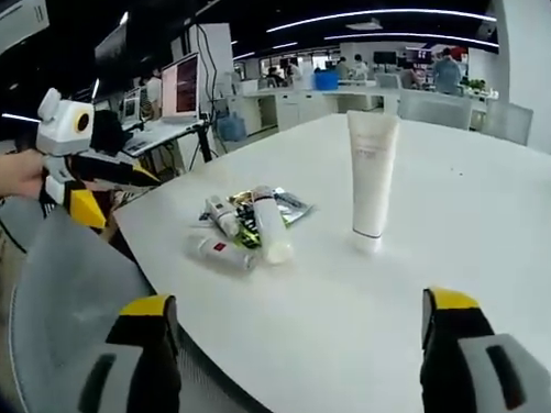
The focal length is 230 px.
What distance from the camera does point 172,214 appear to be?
47.7cm

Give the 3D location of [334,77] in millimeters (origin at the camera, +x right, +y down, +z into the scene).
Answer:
(748, -1695, 2622)

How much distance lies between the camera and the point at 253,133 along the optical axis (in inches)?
152.92

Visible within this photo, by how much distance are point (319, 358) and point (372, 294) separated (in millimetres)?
98

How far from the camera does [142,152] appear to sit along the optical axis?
0.568 m

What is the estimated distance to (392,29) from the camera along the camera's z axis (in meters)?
3.738

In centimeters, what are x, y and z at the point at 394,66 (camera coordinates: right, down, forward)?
(260.4, -315.4, 399.2)

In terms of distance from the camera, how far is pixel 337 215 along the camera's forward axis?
1.260ft

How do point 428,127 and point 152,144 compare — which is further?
point 428,127

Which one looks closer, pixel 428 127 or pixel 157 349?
pixel 157 349

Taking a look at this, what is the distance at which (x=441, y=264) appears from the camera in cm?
24.4

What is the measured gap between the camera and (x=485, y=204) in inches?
12.38

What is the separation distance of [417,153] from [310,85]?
2.651 metres

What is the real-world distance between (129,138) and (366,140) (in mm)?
872

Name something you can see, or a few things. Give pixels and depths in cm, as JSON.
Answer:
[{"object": "standing tube", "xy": [371, 181], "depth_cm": 24.4}, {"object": "worktop", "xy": [477, 260], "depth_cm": 22.4}]

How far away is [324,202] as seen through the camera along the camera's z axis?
0.427 metres

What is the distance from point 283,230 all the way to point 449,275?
23.5 centimetres

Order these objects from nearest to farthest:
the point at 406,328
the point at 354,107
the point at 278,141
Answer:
the point at 406,328 < the point at 278,141 < the point at 354,107
